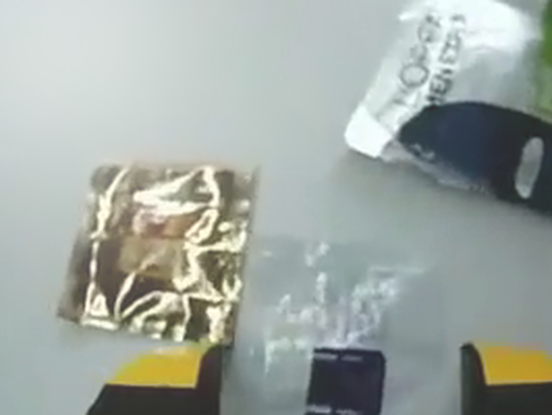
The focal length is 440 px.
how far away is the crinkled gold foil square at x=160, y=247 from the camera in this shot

It's 145mm away.

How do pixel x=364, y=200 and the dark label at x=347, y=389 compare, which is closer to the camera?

The dark label at x=347, y=389 is nearer the lens.

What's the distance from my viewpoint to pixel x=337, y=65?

Somewhere near 166mm.

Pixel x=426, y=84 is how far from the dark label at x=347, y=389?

approx 113mm

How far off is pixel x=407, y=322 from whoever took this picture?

Depth: 127mm.

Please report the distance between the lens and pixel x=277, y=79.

That's 167mm.

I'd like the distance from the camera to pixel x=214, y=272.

Estimated at 140mm.

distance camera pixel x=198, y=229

Estimated at 146mm.

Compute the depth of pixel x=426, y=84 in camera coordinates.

Around 156mm.

